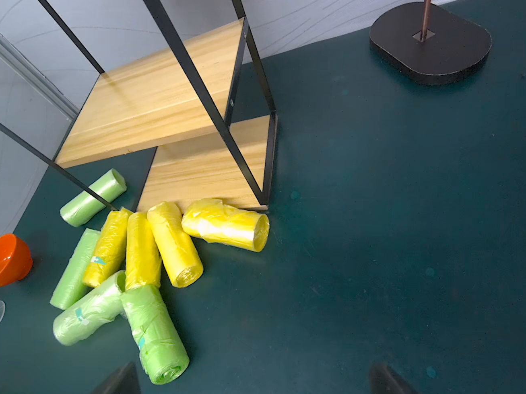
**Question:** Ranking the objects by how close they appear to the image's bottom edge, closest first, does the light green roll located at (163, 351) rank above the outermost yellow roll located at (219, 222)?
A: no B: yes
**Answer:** B

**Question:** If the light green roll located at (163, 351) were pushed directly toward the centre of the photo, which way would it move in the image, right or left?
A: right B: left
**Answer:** A

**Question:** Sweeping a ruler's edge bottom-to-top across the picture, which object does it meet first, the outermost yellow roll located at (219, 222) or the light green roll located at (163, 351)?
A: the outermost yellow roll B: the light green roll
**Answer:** B

